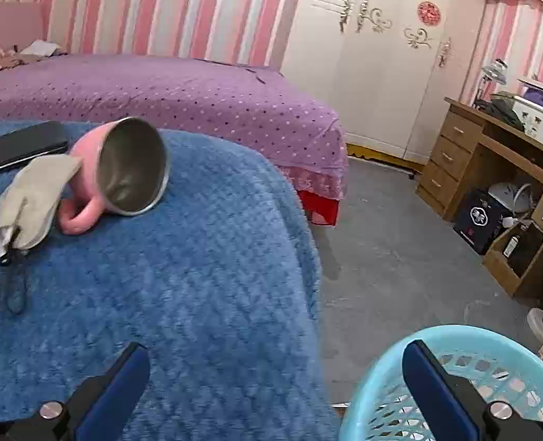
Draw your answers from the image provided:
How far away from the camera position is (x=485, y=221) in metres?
1.56

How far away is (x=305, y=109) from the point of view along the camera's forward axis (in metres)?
0.97

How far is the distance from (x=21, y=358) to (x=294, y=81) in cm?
234.9

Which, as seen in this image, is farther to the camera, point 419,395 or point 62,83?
point 62,83

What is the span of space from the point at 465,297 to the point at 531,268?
0.43m

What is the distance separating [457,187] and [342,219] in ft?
2.87

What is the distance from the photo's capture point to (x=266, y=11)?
240.2 centimetres

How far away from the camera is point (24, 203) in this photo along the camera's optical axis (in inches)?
7.01

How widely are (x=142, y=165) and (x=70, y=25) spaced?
10.091 feet

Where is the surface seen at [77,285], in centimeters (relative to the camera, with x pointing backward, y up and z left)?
(-16.9, -3.7, 12.0)

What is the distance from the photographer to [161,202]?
26.3 centimetres

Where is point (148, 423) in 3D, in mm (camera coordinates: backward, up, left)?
(-111, -86, 54)

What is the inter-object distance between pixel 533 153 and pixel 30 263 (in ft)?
6.41

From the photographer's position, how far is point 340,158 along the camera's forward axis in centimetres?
99.8

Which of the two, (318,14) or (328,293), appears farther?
(318,14)

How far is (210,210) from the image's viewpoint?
10.52 inches

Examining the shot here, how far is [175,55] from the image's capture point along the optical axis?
2494 millimetres

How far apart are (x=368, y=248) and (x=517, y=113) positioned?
146.3cm

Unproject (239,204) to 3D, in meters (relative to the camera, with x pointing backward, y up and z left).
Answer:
(-0.290, 0.015, 0.029)

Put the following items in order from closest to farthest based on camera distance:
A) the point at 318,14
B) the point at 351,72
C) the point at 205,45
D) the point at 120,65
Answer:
the point at 120,65 < the point at 318,14 < the point at 351,72 < the point at 205,45

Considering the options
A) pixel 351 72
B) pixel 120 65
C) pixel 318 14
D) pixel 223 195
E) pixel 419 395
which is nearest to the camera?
pixel 419 395

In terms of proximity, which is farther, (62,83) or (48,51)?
(48,51)

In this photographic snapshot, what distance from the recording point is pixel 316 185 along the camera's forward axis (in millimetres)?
1031
